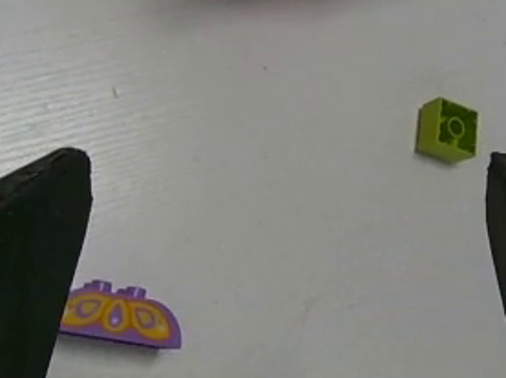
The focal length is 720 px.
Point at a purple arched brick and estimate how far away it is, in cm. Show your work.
Location: (119, 316)
Opposite edges: (119, 342), (128, 288)
Size in the image = sqrt((128 - 119)^2 + (342 - 288)^2) = 55 px
Physical size: about 2.3 cm
Depth = focal length * physical size / size in the image = 720 * 2.3 / 55 = 30.1 cm
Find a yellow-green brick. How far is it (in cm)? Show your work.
Location: (450, 128)
Opposite edges: (416, 128), (478, 133)
Size in the image = sqrt((478 - 416)^2 + (133 - 128)^2) = 62 px
Physical size: about 4.1 cm
Depth = focal length * physical size / size in the image = 720 * 4.1 / 62 = 47.6 cm
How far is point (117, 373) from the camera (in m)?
0.33
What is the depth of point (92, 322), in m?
0.31
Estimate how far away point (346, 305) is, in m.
0.40
